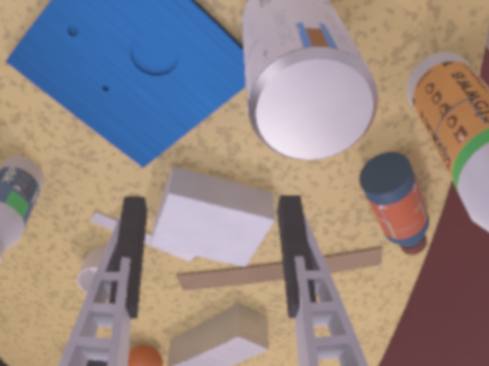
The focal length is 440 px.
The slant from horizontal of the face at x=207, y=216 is 0 deg.
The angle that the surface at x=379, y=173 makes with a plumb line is 0 deg.
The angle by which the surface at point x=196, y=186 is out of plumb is 0 deg.
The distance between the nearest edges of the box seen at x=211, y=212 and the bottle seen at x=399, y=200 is 8.0 cm.
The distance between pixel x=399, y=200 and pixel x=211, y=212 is 16.0 cm.
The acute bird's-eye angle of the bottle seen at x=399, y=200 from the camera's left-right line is 60 deg.
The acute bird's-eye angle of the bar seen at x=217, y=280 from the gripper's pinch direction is 13 deg.
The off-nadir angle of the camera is 42 deg.
